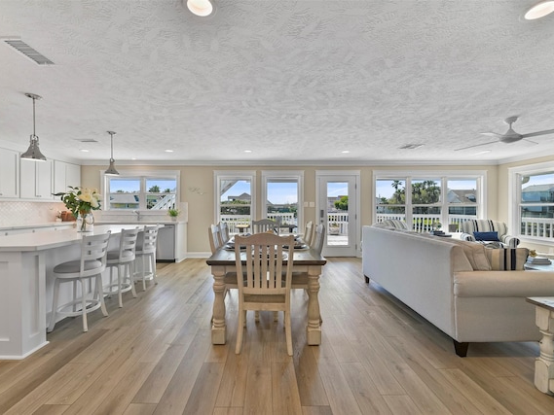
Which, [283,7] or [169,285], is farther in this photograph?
[169,285]

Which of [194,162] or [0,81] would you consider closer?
[0,81]

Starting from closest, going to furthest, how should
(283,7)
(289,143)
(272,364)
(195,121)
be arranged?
(283,7), (272,364), (195,121), (289,143)

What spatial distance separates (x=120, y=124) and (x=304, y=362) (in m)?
3.68

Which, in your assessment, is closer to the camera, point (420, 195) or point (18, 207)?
point (18, 207)

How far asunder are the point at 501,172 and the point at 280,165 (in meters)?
5.18

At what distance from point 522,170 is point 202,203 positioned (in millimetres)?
7145

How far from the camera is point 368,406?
1.72 m

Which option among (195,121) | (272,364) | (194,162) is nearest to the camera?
(272,364)

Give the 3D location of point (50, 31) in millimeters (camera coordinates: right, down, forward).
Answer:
(-1474, -1143, 1776)

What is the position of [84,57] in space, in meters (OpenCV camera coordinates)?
(-1.47, -1.14, 2.10)

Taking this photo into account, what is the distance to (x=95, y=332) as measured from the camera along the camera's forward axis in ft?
8.61

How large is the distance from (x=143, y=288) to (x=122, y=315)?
3.05 feet

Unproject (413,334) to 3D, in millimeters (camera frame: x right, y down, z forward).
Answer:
(1277, 1201, 2719)

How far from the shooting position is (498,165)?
22.8ft

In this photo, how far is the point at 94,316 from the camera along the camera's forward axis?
3031 millimetres

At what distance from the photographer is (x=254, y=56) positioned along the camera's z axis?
2.14 metres

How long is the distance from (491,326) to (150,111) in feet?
13.0

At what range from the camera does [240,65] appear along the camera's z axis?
2269mm

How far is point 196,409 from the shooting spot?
1643 millimetres

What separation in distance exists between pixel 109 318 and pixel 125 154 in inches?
151

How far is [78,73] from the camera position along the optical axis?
234cm

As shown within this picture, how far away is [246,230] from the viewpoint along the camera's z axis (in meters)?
6.96
